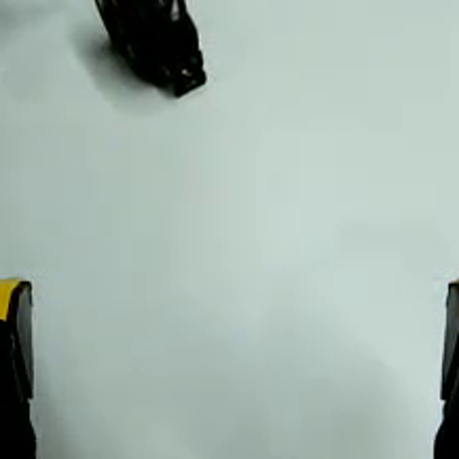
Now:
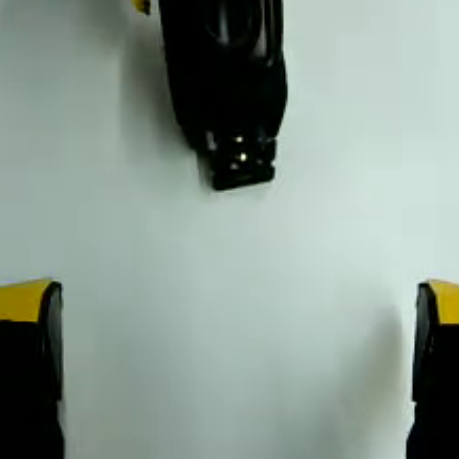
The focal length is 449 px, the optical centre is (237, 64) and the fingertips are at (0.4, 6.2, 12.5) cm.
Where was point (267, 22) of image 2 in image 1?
out of view
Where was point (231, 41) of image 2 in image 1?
[164, 2]
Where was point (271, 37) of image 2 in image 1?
out of view
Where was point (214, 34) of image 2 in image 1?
[155, 2]
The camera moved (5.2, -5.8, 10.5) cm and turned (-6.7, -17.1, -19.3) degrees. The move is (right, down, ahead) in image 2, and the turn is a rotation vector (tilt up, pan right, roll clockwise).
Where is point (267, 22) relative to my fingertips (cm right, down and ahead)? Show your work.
Match in image 1: out of view, so can't triangulate
Depth by eye ≈ 15.6 cm
Right of the camera = (x - centre x) * depth / focal length = (267 - 237) * 15.6 / 449 = 1.0 cm
Down from the camera = (y - centre y) * depth / focal length = (22 - 64) * 15.6 / 449 = -1.5 cm
From the fingertips = (right, down, depth) - fingertips = (1.0, -1.5, 15.6) - (0.4, 6.2, 12.5) = (0.6, -7.7, 3.1) cm
Between the fingers? no
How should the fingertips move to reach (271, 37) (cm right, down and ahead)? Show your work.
Match in image 1: out of view, so can't triangulate
Depth by eye ≈ 15.9 cm
Right of the camera = (x - centre x) * depth / focal length = (271 - 237) * 15.9 / 449 = 1.2 cm
Down from the camera = (y - centre y) * depth / focal length = (37 - 64) * 15.9 / 449 = -1.0 cm
From the fingertips = (right, down, depth) - fingertips = (1.2, -1.0, 15.9) - (0.4, 6.2, 12.5) = (0.8, -7.2, 3.4) cm
Between the fingers? no
